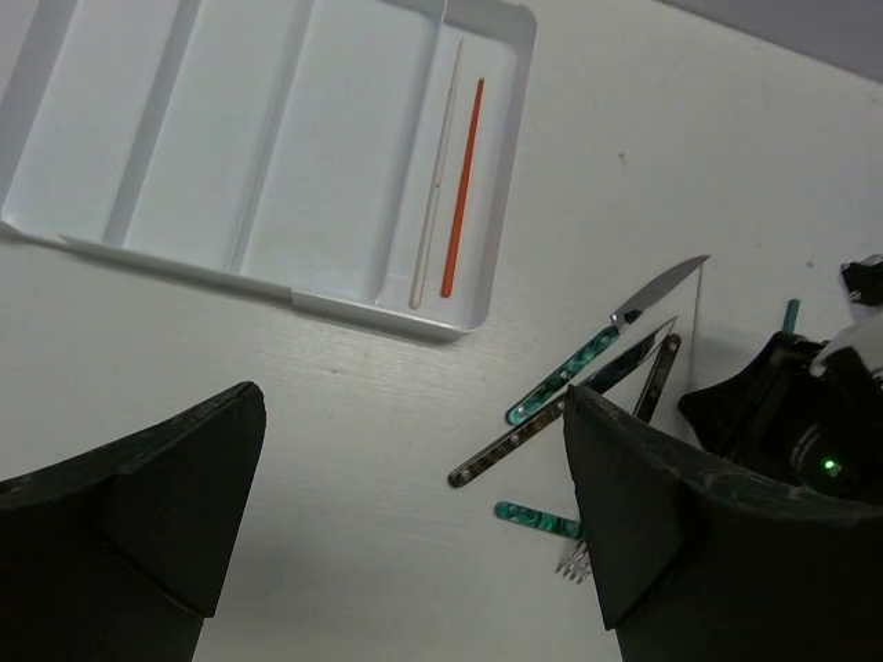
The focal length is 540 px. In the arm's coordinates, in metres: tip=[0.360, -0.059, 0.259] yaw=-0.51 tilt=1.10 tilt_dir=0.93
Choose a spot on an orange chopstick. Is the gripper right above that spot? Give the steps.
Orange chopstick: pixel (479, 90)
Where the gripper would land: (341, 426)
Offset right in the image ≈ 0.102 m
Offset up in the image ≈ 0.274 m
Image right, in the arm's axes = (cos(yaw), sin(yaw)) = (cos(-0.51), sin(-0.51)) = (0.873, -0.488)
Image up, in the arm's axes = (-sin(yaw), cos(yaw)) = (0.488, 0.873)
Move = offset right · image right + offset up · image up = 0.102 · (0.873, -0.488) + 0.274 · (0.488, 0.873) = (0.223, 0.189) m
New position = tip + move = (0.360, -0.059) + (0.223, 0.189) = (0.583, 0.130) m
Length of the move = √(0.223² + 0.189²) = 0.292 m
Lined up (within 0.02 m)? 0.292 ≥ 0.02, so no
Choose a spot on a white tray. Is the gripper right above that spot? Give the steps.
White tray: pixel (246, 145)
Where the gripper would land: (341, 426)
Offset right in the image ≈ -0.078 m
Offset up in the image ≈ 0.204 m
Image right, in the arm's axes = (cos(yaw), sin(yaw)) = (cos(-0.51), sin(-0.51)) = (0.873, -0.488)
Image up, in the arm's axes = (-sin(yaw), cos(yaw)) = (0.488, 0.873)
Move = offset right · image right + offset up · image up = -0.078 · (0.873, -0.488) + 0.204 · (0.488, 0.873) = (0.031, 0.216) m
New position = tip + move = (0.360, -0.059) + (0.031, 0.216) = (0.391, 0.157) m
Length of the move = √(0.031² + 0.216²) = 0.218 m
Lined up (within 0.02 m)? 0.218 ≥ 0.02, so no
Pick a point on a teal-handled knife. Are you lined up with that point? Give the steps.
Teal-handled knife: pixel (669, 279)
Where the gripper would land: (341, 426)
Offset right in the image ≈ 0.271 m
Offset up in the image ≈ 0.125 m
Image right, in the arm's axes = (cos(yaw), sin(yaw)) = (cos(-0.51), sin(-0.51)) = (0.873, -0.488)
Image up, in the arm's axes = (-sin(yaw), cos(yaw)) = (0.488, 0.873)
Move = offset right · image right + offset up · image up = 0.271 · (0.873, -0.488) + 0.125 · (0.488, 0.873) = (0.298, -0.023) m
New position = tip + move = (0.360, -0.059) + (0.298, -0.023) = (0.658, -0.082) m
Length of the move = √(0.298² + (-0.023)²) = 0.299 m
Lined up (within 0.02 m)? 0.299 ≥ 0.02, so no
